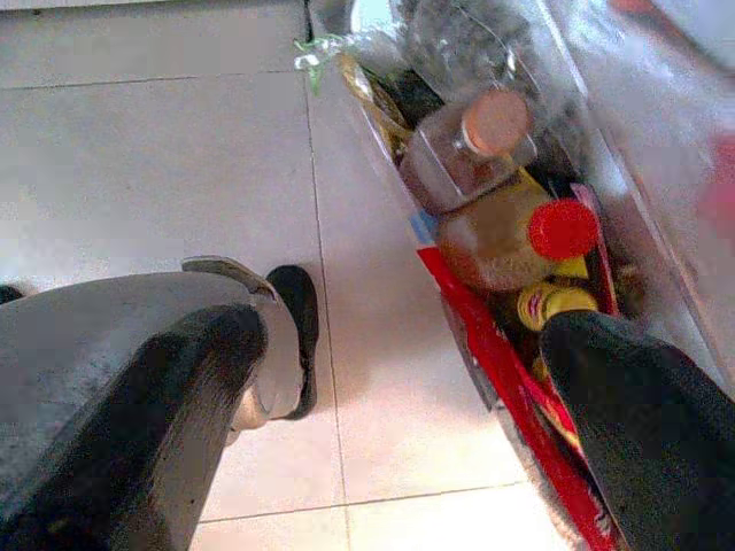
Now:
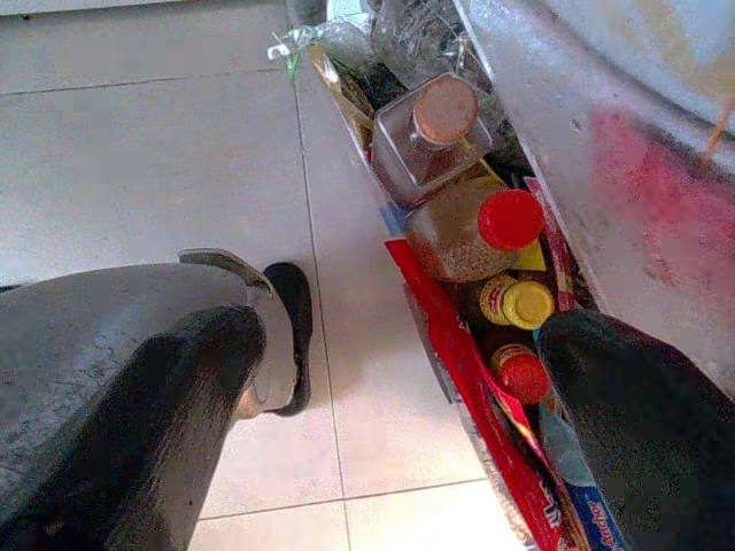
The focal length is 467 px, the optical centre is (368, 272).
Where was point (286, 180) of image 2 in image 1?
[295, 182]
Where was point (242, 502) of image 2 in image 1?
[246, 508]
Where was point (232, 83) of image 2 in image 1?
[241, 82]
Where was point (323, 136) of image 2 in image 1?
[332, 137]
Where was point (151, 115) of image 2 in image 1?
[158, 114]
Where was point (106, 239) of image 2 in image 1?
[110, 239]
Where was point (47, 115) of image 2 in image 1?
[52, 112]
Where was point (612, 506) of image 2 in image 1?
on the gripper
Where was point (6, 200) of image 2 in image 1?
[8, 198]
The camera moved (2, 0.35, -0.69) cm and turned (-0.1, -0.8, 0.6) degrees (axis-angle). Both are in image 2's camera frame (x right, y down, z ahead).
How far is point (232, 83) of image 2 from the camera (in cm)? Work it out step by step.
Match in image 1: (241, 82)
Lens distortion: small
Without the rotation = (241, 82) rotated by (0.1, 0.8, -0.6) degrees = (246, 83)
Parallax in x = 246 - 232 = 14 px
Pixels from centre = 246 - 368 = -122 px
Depth = (focal length · move right - pixels from centre · move ahead) / parallax = (467 · 2 - (-122) · (-0.69)) / 14 = (934 - 84.18) / 14 = 849.82 / 14 = 60.7 cm
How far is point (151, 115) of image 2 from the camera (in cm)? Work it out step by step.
Match in image 1: (158, 114)
Lens distortion: small
Without the rotation = (158, 114) rotated by (0.1, 0.8, -0.6) degrees = (164, 116)
Parallax in x = 164 - 151 = 13 px
Pixels from centre = 164 - 368 = -204 px
Depth = (focal length · move right - pixels from centre · move ahead) / parallax = (467 · 2 - (-204) · (-0.69)) / 13 = (934 - 140.76) / 13 = 793.24 / 13 = 61.0 cm
